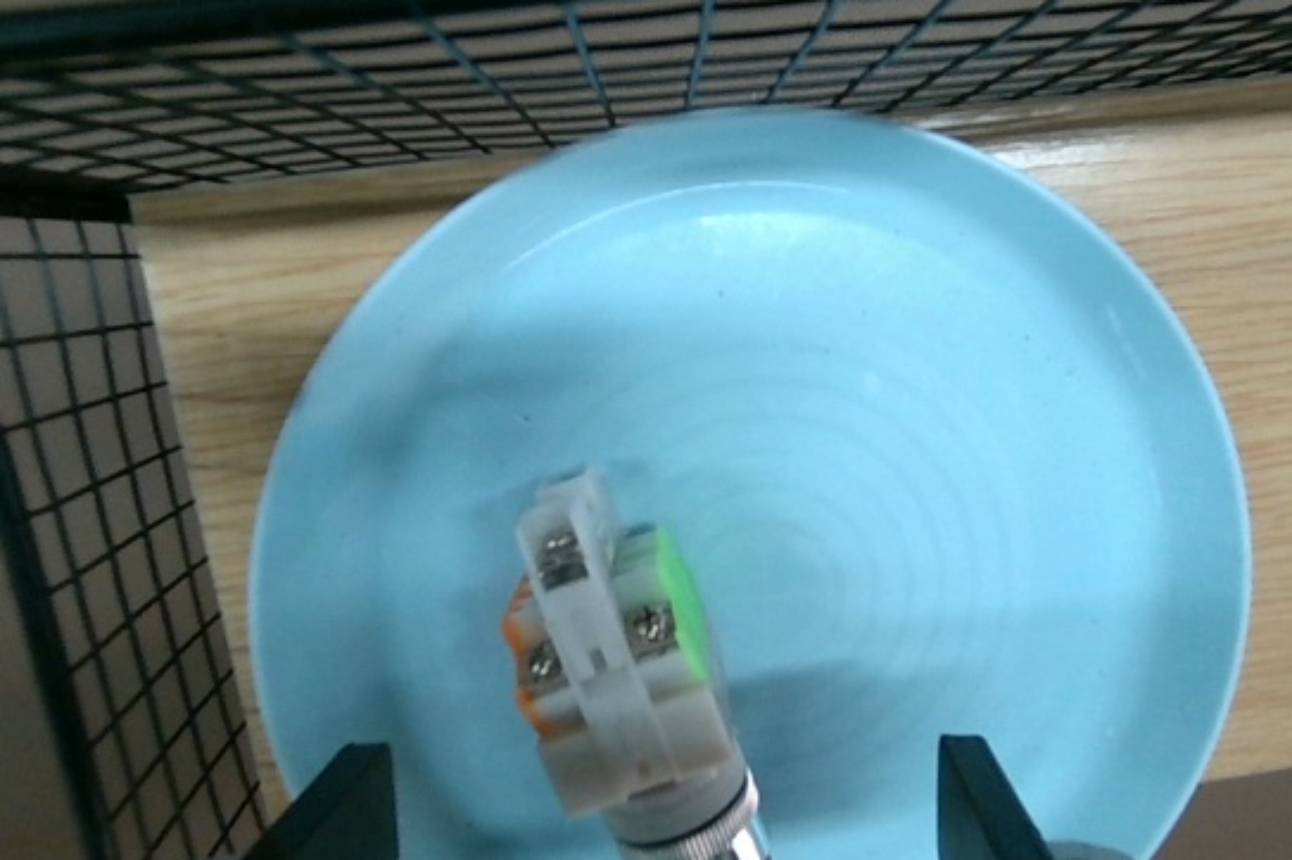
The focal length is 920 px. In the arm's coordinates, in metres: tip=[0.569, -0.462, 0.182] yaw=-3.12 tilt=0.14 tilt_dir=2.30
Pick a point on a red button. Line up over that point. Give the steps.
Red button: at (637, 699)
Going straight down, the gripper lands at: (671, 759)
Gap right in the image: about -0.006 m
Gap up in the image: about 0.016 m
Image right, in the arm's axes = (cos(yaw), sin(yaw)) = (cos(-3.12), sin(-3.12)) = (-1.000, -0.022)
Image up, in the arm's axes = (-sin(yaw), cos(yaw)) = (0.022, -1.000)
Move = gap right * image right + gap up * image up = -0.006 * (-1.000, -0.022) + 0.016 * (0.022, -1.000) = (0.006, -0.016) m
Target = tip + move = (0.569, -0.462) + (0.006, -0.016) = (0.575, -0.478) m
Distance to move = sqrt(0.006^2 + (-0.016)^2) = 0.017 m
Lined up already (within 0.02 m)? 0.017 < 0.02, so yes
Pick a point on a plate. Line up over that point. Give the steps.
Plate: at (960, 426)
Going straight down, the gripper lands at: (671, 759)
Gap right in the image: about 0.060 m
Gap up in the image: about 0.053 m
Image right, in the arm's axes = (cos(yaw), sin(yaw)) = (cos(-3.12), sin(-3.12)) = (-1.000, -0.022)
Image up, in the arm's axes = (-sin(yaw), cos(yaw)) = (0.022, -1.000)
Move = gap right * image right + gap up * image up = 0.060 * (-1.000, -0.022) + 0.053 * (0.022, -1.000) = (-0.059, -0.054) m
Target = tip + move = (0.569, -0.462) + (-0.059, -0.054) = (0.510, -0.516) m
Distance to move = sqrt((-0.059)^2 + (-0.054)^2) = 0.080 m
Lined up already (within 0.02 m)? 0.080 >= 0.02, so no
